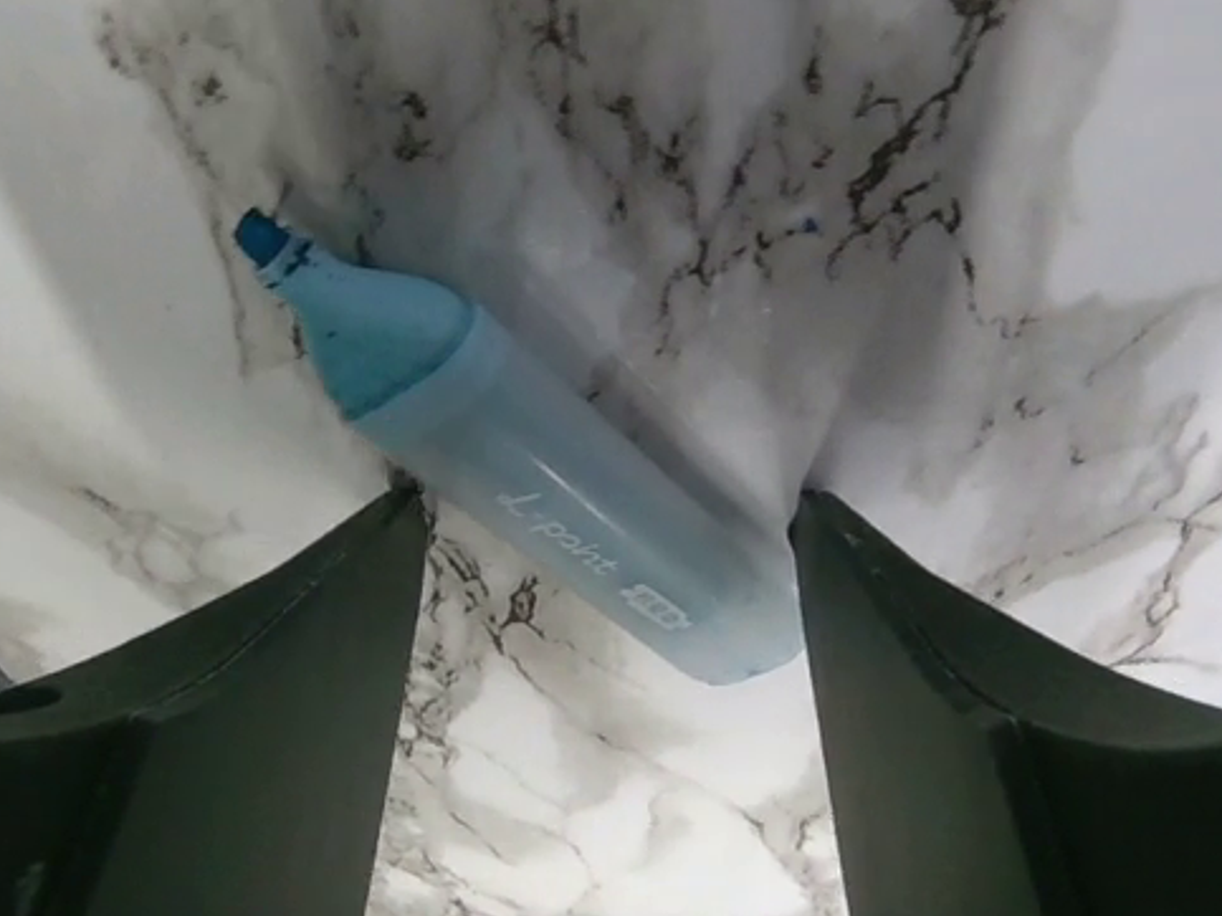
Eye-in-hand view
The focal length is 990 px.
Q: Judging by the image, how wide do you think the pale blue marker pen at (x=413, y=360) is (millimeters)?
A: 21 millimeters
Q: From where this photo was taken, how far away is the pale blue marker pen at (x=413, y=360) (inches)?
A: 4 inches
